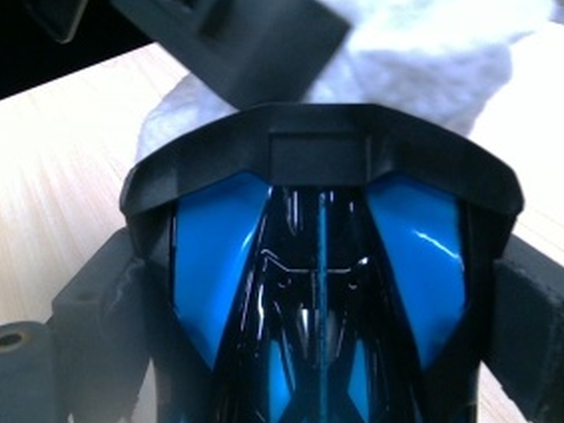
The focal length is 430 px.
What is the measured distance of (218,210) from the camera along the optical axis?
7.4 cm

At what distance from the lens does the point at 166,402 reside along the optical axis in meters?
0.075

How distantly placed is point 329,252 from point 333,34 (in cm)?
3.8

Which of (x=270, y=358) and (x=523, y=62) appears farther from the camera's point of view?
(x=523, y=62)

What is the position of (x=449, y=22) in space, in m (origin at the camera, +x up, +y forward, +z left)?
(0.034, 0.079, -0.030)

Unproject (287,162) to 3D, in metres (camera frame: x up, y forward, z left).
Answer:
(0.008, 0.069, -0.001)

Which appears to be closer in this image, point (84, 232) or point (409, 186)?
point (409, 186)

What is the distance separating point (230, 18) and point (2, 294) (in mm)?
241

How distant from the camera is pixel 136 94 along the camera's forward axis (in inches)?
15.78

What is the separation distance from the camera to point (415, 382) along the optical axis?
0.074 meters

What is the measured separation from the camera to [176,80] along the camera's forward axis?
1.348 ft

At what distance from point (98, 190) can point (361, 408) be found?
27.4cm

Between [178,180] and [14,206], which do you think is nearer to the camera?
[178,180]

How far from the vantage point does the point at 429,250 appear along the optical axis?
0.074 m

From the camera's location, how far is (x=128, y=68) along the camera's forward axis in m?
0.443

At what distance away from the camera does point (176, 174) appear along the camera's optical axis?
0.234ft

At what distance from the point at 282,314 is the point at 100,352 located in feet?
0.098
